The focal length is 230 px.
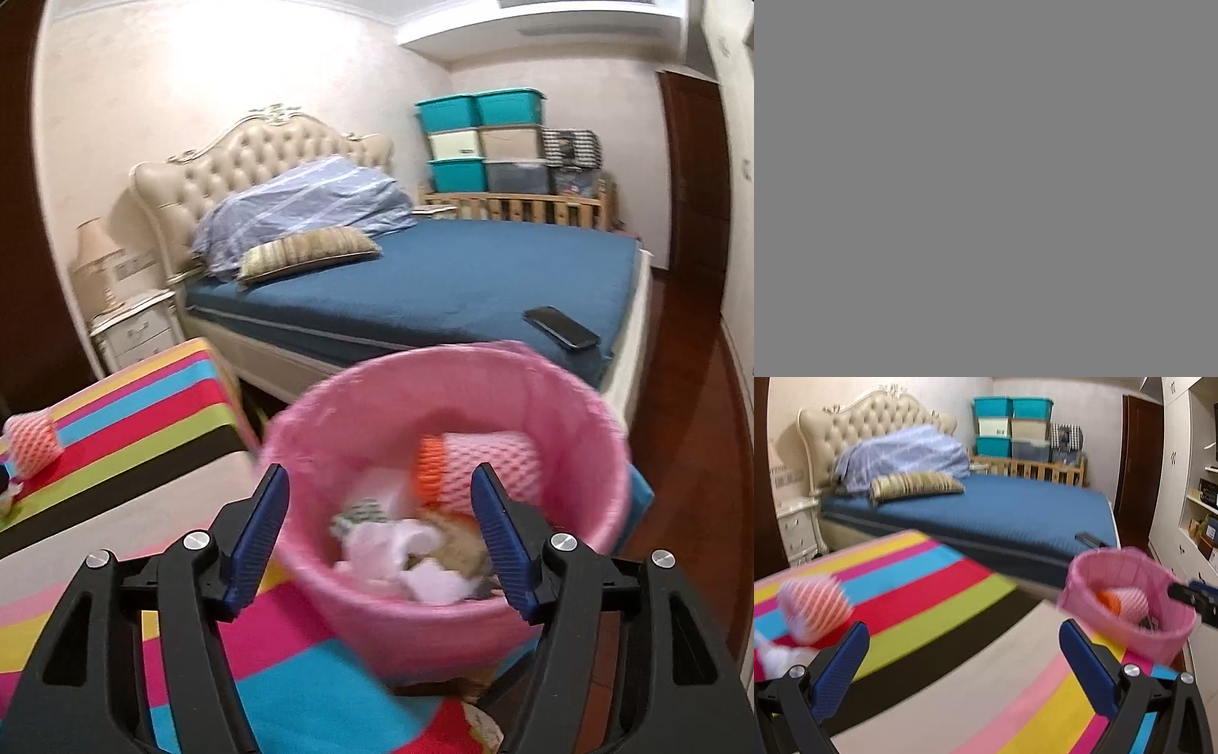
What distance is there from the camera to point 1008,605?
0.291m

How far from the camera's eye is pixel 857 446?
4.244 ft

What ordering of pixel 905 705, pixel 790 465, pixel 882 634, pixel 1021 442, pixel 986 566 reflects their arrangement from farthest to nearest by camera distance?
1. pixel 1021 442
2. pixel 790 465
3. pixel 986 566
4. pixel 882 634
5. pixel 905 705

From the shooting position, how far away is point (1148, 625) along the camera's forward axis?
32.2cm

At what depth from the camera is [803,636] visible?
171mm

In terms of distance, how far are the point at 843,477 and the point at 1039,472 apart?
253.2 cm

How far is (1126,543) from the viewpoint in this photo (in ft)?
8.357

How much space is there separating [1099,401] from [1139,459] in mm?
1162

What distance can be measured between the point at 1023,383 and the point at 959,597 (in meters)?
4.520

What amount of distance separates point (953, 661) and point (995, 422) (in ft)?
11.717

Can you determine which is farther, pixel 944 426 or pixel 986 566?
pixel 944 426

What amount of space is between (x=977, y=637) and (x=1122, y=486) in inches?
155.20

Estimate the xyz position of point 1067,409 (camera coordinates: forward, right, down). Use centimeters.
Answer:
(313.9, 146.6, -263.5)

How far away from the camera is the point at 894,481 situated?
3.933 ft

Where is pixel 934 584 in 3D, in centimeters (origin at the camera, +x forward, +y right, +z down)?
(32.1, -7.2, 2.7)

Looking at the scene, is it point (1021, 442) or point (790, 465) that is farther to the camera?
point (1021, 442)

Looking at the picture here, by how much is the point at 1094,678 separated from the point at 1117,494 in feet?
13.480

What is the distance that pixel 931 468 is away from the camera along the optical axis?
174.4 cm

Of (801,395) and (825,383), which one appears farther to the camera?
(825,383)

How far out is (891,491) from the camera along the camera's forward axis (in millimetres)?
1175

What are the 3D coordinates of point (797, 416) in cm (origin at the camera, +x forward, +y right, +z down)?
(100.3, -136.9, -110.8)

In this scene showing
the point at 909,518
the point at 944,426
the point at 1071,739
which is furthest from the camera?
the point at 944,426

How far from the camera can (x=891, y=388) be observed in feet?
5.544
